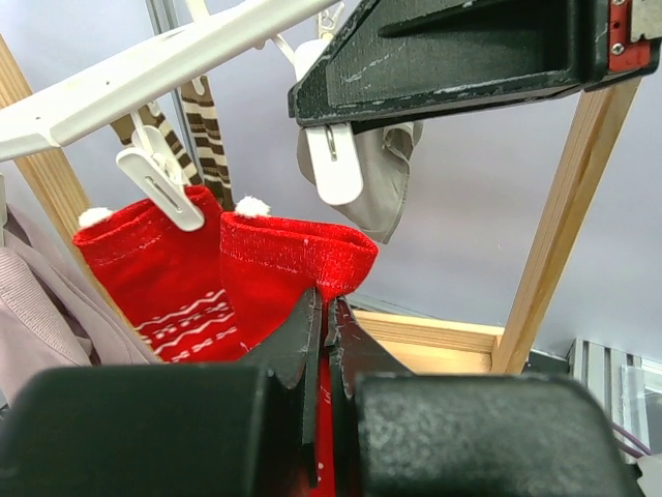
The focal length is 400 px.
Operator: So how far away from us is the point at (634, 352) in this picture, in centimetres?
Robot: 60.7
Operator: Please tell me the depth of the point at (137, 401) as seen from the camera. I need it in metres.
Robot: 0.032
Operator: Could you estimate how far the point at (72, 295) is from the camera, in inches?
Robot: 13.3
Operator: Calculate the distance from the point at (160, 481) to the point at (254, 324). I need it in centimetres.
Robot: 14.1
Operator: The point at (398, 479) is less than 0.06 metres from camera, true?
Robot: yes
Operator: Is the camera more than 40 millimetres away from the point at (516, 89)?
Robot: yes
